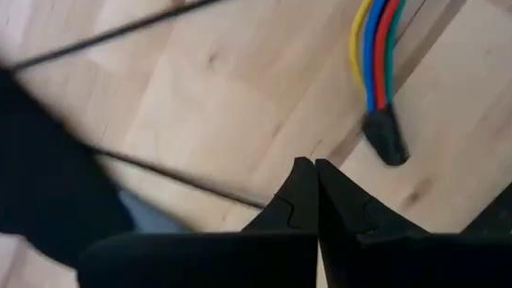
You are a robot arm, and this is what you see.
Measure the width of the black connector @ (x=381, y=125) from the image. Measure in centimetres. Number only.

1.8

